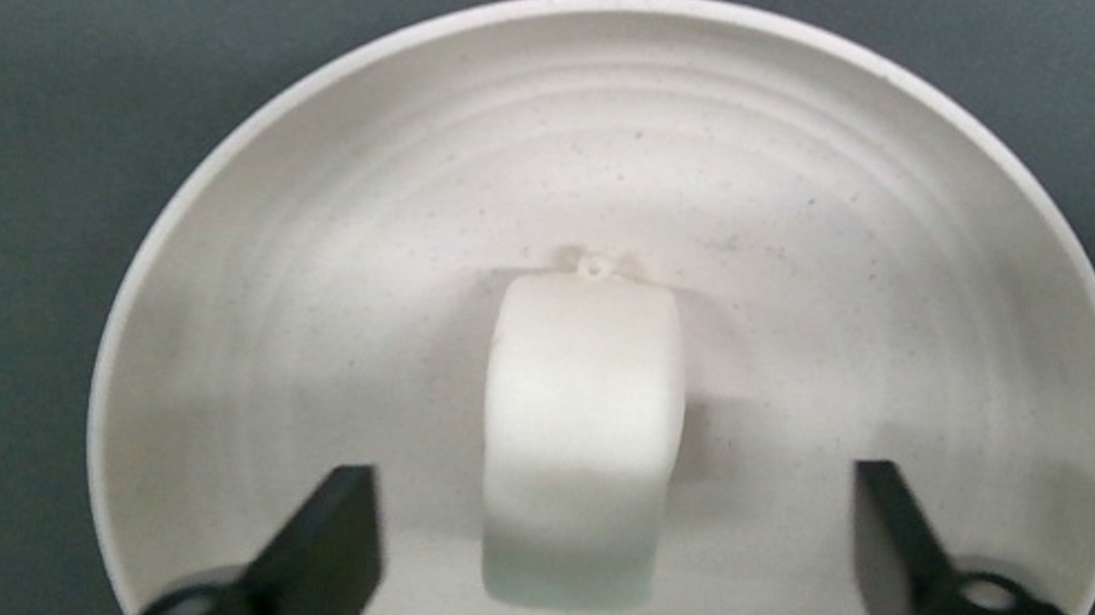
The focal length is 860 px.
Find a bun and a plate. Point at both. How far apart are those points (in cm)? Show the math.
Bun: pixel (589, 425), depth ≈ 15.2 cm
Plate: pixel (292, 134), depth ≈ 15.3 cm
Gap in the image plane ≈ 7.4 cm
Depth gap = 15.3 - 15.2 = 0.1 cm
Straight-line distance = √(gap in the image plane² + depth gap²) = √(7.4² + 0.1²) = 7.4 cm
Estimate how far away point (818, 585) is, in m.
0.198
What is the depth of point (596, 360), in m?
0.156
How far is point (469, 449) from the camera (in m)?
0.190
